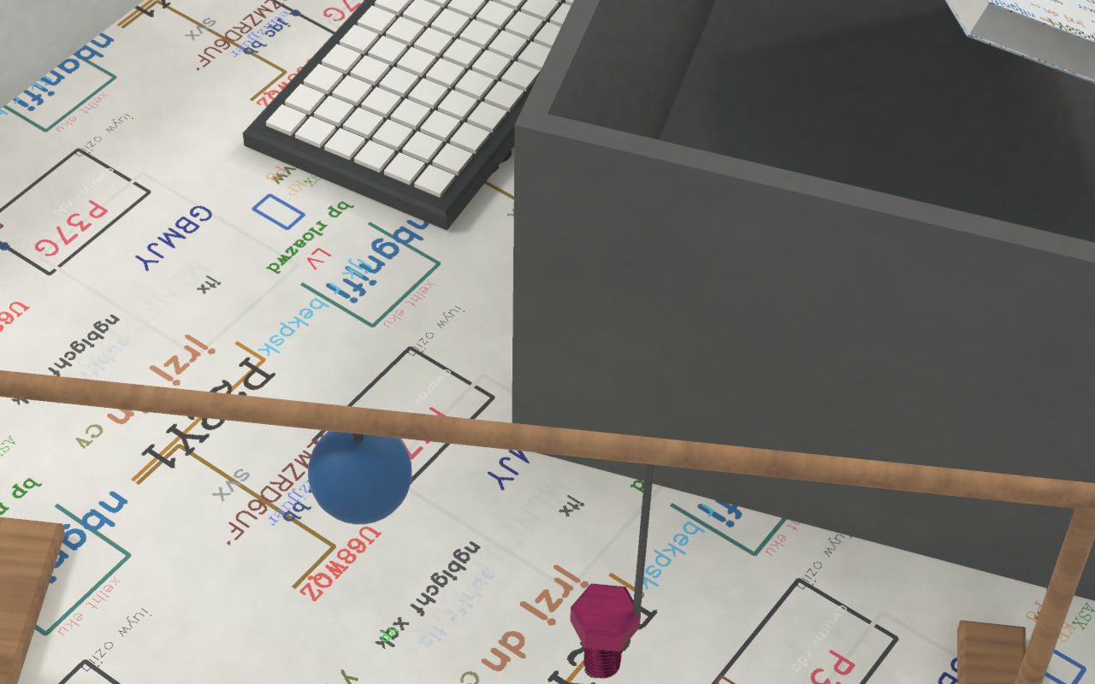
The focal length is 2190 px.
Q: How far back from the lens is point 697,674 (cm)?
A: 100.0 cm from the camera.
Q: Find the distance between the ball at 359,476 and the camera. (Unit: cm)
A: The ball at 359,476 sits about 82.0 cm away.
Q: Estimate how far from the lens the bolt at 604,627 is. (Unit: cm)
A: I'd estimate 88.6 cm.
Q: how far away is the ball at 359,476 from the bolt at 604,627
(Unit: cm)
A: I get 13.2 cm.
Q: Estimate the camera's range to point 662,637. (Unit: cm)
A: Roughly 101.3 cm.
